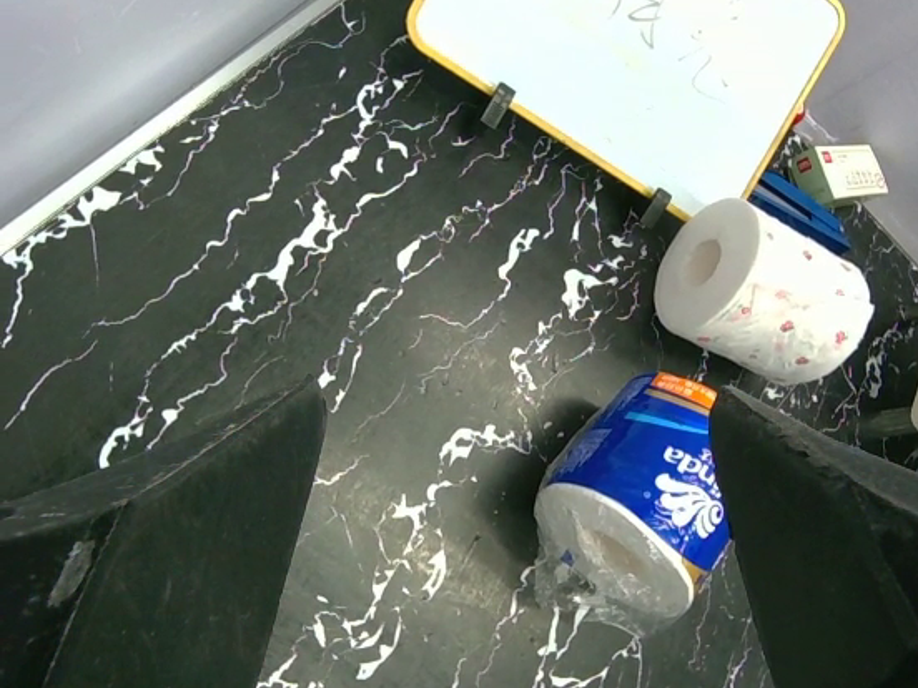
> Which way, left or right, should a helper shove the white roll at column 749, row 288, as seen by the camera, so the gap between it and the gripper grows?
right
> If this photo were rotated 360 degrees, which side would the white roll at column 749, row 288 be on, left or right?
right
